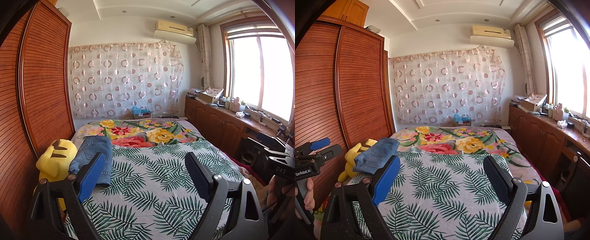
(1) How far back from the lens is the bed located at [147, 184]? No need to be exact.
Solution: 0.36 meters.
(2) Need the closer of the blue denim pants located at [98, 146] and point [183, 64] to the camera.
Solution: The blue denim pants located at [98, 146].
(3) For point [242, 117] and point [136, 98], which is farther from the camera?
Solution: Point [136, 98].
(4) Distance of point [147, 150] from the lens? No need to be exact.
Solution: 0.54 meters.
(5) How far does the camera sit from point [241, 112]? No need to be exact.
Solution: 1.28 meters.
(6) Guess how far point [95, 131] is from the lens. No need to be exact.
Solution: 1.20 meters.
